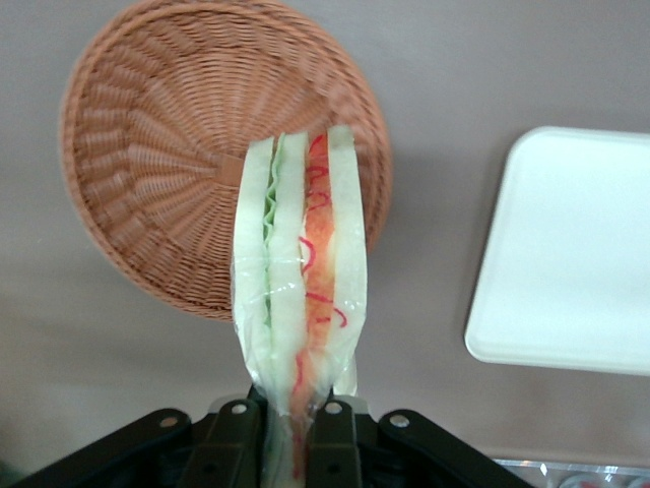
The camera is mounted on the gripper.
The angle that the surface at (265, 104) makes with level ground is 0 deg.
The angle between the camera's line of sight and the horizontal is 68 deg.
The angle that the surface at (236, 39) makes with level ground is 62 deg.
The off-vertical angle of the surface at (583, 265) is 90 deg.
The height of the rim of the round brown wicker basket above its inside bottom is 1.9 inches.
